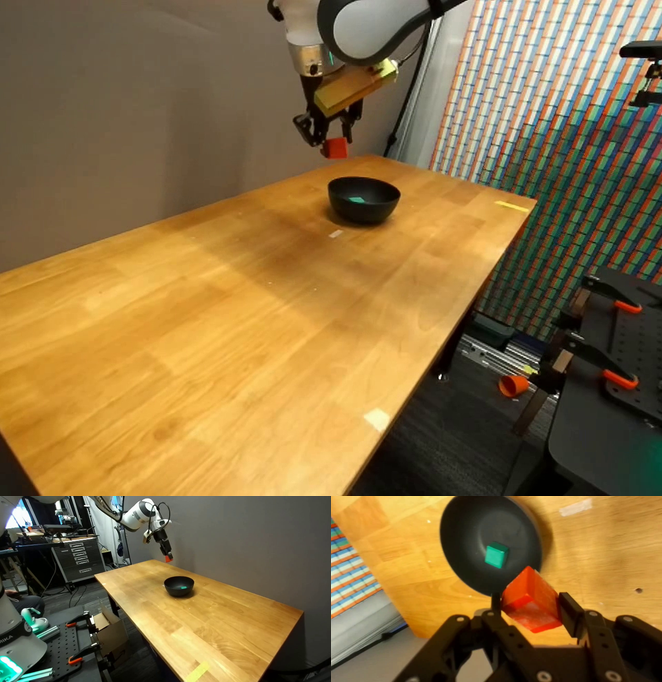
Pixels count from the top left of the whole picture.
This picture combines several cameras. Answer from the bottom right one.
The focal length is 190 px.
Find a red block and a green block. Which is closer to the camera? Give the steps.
Red block: pixel (532, 601), depth ≈ 13.3 cm
Green block: pixel (496, 556), depth ≈ 33.5 cm
Compare the depths: 13.3 < 33.5
Answer: red block
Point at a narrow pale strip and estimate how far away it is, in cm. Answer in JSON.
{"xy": [575, 507], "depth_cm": 26.6}
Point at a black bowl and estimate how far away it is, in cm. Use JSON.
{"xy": [457, 537], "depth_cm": 35.3}
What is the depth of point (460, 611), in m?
0.52
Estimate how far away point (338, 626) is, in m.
0.79
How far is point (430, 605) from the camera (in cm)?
56.8
